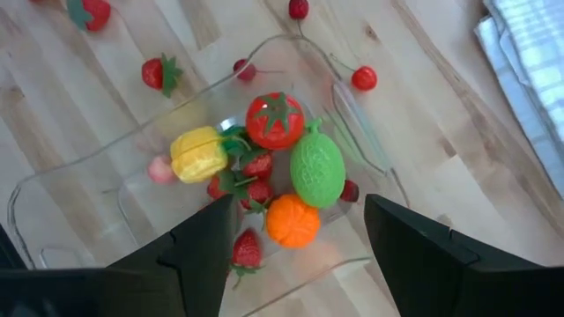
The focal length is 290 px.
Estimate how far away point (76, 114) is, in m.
0.311
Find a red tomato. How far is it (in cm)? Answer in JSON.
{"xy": [274, 121], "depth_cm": 24.9}
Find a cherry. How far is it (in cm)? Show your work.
Pixel: (363, 77)
Edge pixels: (354, 70), (375, 87)
Apparent size = sqrt((375 - 354)^2 + (87 - 70)^2) = 27 px
True size: about 2.6 cm
Distance from the camera = focal length * true size / apparent size = 290 * 2.6 / 27 = 27.9 cm
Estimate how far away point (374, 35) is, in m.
0.300
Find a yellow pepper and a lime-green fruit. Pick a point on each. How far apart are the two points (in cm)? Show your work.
Yellow pepper: at (200, 153), depth: about 26.1 cm
Lime-green fruit: at (317, 170), depth: about 25.3 cm
Gap across the image: about 10.6 cm
Depth gap = 26.1 - 25.3 = 0.8 cm
Total distance = sqrt(gap across the image^2 + depth gap^2) = sqrt(10.6^2 + 0.8^2) = 10.6 cm
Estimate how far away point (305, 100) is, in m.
0.301
